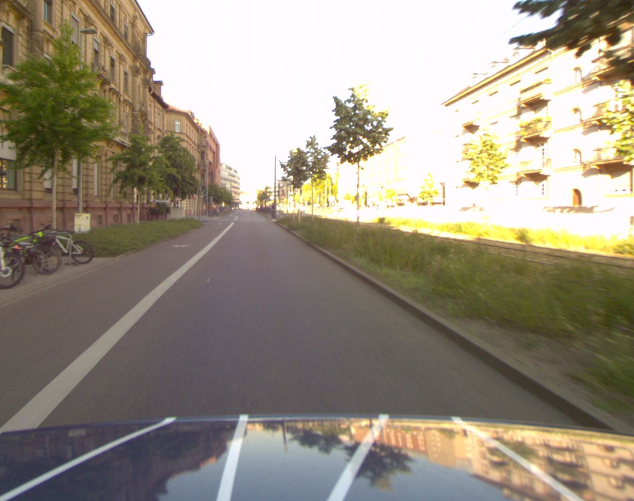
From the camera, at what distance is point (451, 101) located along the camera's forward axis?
5404 cm

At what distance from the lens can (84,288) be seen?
7.94 m

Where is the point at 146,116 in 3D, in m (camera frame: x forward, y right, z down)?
(36.03, -16.37, -12.69)

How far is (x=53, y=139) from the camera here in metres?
11.5

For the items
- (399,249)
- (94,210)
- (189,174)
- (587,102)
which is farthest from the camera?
(587,102)

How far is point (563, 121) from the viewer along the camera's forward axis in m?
36.8

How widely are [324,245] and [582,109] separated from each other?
30.4 m

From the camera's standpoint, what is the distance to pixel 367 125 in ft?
42.6

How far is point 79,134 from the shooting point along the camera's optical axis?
13.0m

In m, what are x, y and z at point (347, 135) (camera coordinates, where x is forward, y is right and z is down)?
(13.29, 0.84, -3.68)

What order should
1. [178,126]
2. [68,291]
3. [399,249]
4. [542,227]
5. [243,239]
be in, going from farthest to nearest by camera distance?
[178,126] → [542,227] → [243,239] → [399,249] → [68,291]

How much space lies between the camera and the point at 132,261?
40.0ft

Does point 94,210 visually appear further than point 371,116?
Yes

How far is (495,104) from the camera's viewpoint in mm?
46283

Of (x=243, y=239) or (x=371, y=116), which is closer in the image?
(x=371, y=116)

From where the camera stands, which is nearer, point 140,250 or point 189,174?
point 140,250

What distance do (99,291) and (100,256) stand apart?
4.91 meters

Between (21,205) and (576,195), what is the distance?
38.8 meters

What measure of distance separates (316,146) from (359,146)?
34.9 ft

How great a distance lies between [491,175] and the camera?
25.1 m

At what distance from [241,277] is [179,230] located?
15040 mm

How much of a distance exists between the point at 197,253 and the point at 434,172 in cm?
7314

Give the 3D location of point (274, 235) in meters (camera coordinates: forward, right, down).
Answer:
(23.33, -2.62, -0.86)
